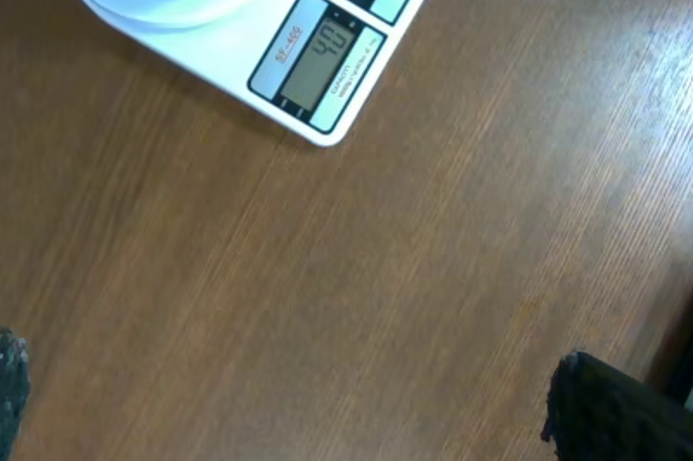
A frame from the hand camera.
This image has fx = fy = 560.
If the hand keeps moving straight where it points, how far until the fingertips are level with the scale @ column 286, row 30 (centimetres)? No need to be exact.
About 25 cm
